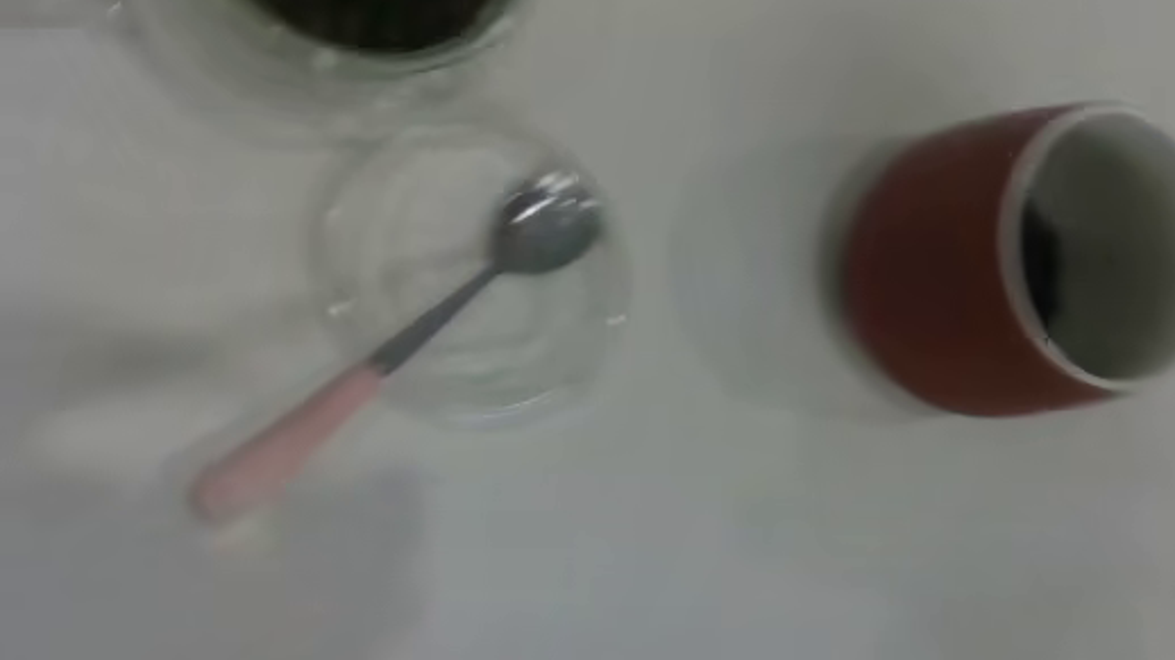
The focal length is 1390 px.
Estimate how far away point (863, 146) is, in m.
0.461
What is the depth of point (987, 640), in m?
0.484
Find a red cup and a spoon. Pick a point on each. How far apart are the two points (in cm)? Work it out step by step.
Red cup: at (1042, 259), depth ~ 45.5 cm
Spoon: at (547, 221), depth ~ 41.1 cm
Difference in the image plane ~ 15.6 cm
Depth difference = 45.5 - 41.1 = 4.4 cm
Distance = sqrt(difference in the image plane**2 + depth difference**2) = sqrt(15.6**2 + 4.4**2) = 16.2 cm
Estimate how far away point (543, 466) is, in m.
0.414
